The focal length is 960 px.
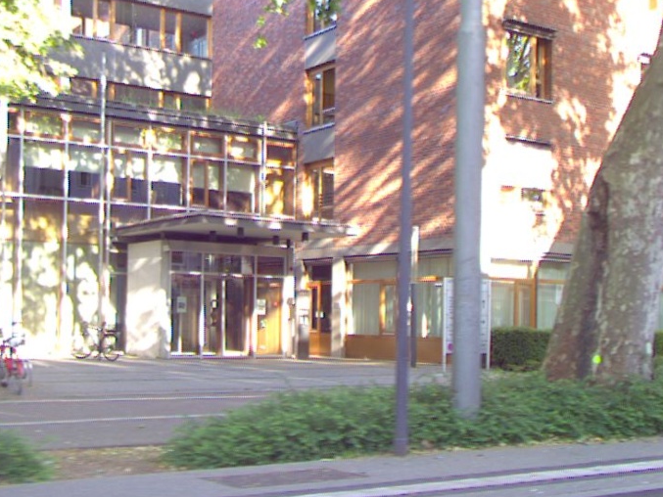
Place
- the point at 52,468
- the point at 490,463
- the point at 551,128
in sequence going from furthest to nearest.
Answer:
the point at 551,128, the point at 52,468, the point at 490,463

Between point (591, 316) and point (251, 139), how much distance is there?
71.1ft

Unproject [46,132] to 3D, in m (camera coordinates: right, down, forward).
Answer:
(-8.25, -3.25, 27.29)

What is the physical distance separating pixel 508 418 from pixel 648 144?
3479mm

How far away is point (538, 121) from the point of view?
28.3 m

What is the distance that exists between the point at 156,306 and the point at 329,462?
1910 centimetres

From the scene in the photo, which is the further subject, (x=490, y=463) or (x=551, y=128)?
(x=551, y=128)

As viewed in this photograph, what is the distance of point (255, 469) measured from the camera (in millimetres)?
7558

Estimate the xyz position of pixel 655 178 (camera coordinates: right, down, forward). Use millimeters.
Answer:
(3526, -726, 11350)

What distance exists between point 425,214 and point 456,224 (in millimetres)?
17416

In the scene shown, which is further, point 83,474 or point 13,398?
point 13,398

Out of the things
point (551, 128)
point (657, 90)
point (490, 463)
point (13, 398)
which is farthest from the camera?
point (551, 128)

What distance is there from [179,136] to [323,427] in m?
22.2

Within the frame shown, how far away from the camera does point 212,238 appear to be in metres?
27.8

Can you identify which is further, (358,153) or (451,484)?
(358,153)

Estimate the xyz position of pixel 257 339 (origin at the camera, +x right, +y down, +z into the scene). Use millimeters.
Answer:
(-2711, 3135, 34123)

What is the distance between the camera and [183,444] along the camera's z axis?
944 cm

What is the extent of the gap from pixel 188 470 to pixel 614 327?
5818 mm

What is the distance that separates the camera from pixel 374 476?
7.15m

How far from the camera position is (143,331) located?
88.6 feet

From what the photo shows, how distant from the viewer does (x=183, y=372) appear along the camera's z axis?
19585 mm

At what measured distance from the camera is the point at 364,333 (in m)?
29.6

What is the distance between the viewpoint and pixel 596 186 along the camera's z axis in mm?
11763
